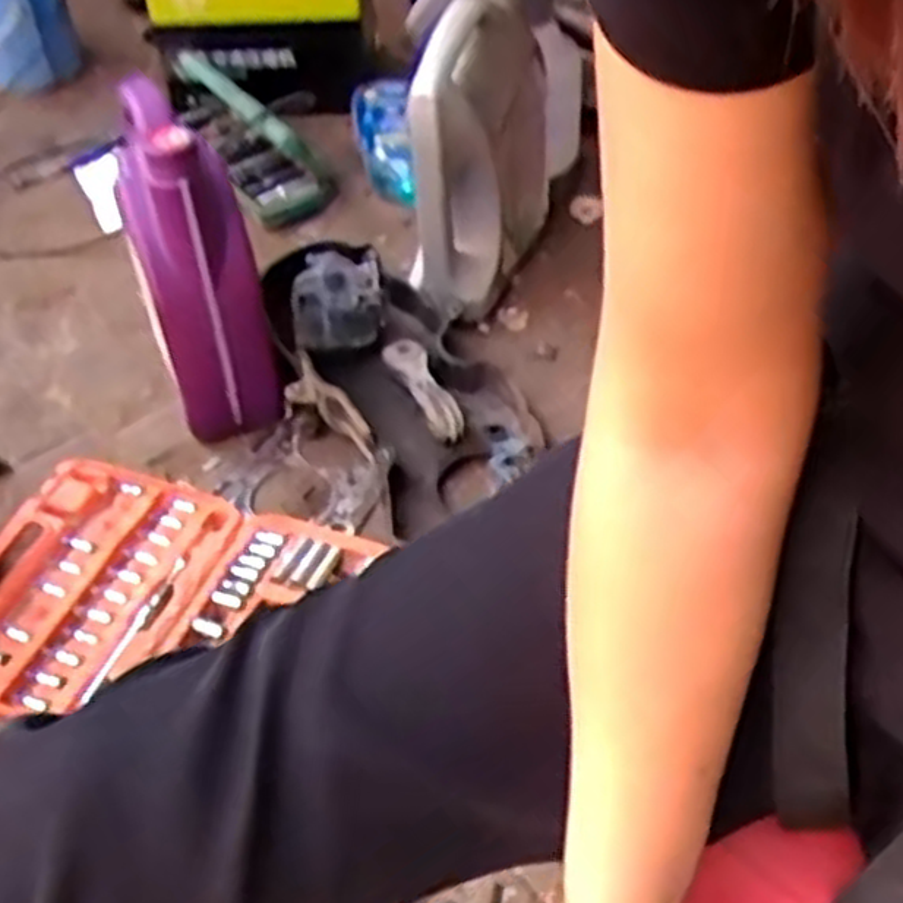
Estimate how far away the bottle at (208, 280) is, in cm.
90.6
